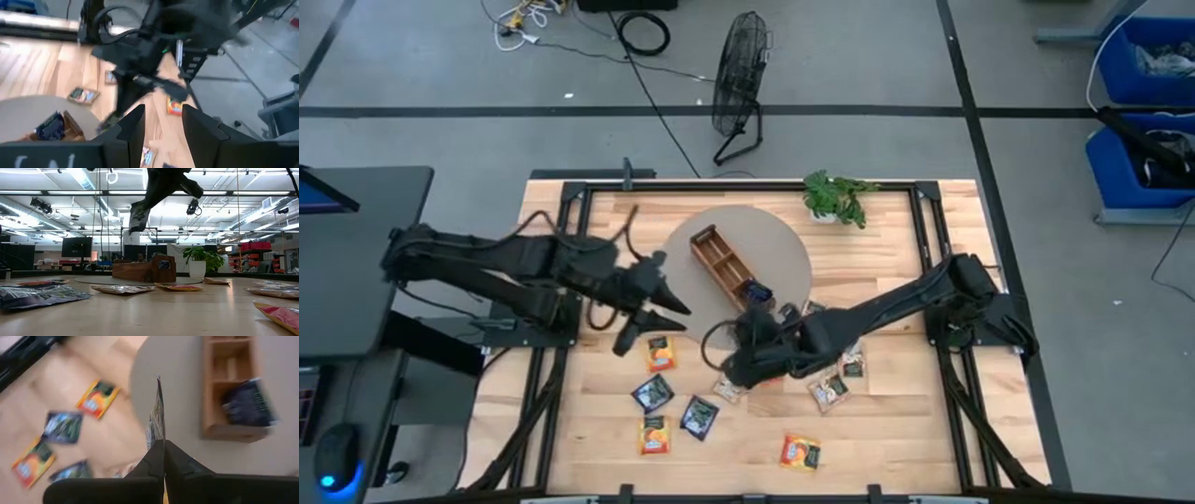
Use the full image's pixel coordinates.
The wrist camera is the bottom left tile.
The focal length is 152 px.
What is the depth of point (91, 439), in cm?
28.6
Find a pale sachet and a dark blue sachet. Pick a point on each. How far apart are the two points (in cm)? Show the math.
Pale sachet: pixel (156, 416), depth: about 12.4 cm
Dark blue sachet: pixel (247, 401), depth: about 20.0 cm
Offset across the image: about 12.7 cm
Depth offset = 20.0 - 12.4 = 7.6 cm
Distance = sqrt(offset across the image^2 + depth offset^2) = sqrt(12.7^2 + 7.6^2) = 14.8 cm
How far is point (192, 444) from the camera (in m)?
0.253
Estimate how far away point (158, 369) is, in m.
0.310
